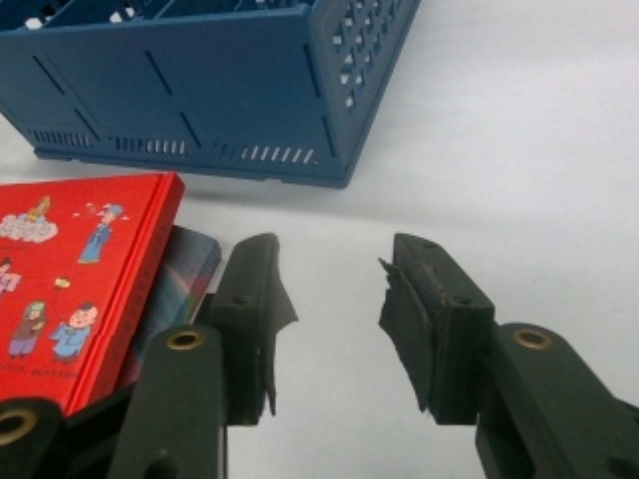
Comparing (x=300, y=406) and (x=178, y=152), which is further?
(x=178, y=152)

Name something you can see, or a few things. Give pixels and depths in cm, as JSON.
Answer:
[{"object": "red book", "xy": [12, 290], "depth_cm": 17.8}, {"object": "rack", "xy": [202, 80], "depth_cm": 20.4}]

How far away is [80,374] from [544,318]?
0.175m

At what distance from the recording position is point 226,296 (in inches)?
3.01

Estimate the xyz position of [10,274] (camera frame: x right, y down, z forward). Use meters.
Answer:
(-0.137, 0.016, 0.184)

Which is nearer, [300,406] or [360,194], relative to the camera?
[300,406]

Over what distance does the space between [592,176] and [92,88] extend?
261mm

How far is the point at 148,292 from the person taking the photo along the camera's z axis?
192mm

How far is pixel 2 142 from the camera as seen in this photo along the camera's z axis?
34.6cm

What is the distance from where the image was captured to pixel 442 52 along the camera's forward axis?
289mm

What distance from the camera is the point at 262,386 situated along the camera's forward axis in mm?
78

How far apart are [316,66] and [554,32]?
0.187 metres

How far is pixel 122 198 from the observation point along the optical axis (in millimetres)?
199

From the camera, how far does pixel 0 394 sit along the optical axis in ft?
0.492

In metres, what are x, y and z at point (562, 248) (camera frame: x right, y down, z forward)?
(0.103, 0.004, 0.189)

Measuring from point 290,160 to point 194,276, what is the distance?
79 millimetres

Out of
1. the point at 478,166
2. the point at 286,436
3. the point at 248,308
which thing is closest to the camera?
the point at 248,308

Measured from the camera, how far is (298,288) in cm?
20.3
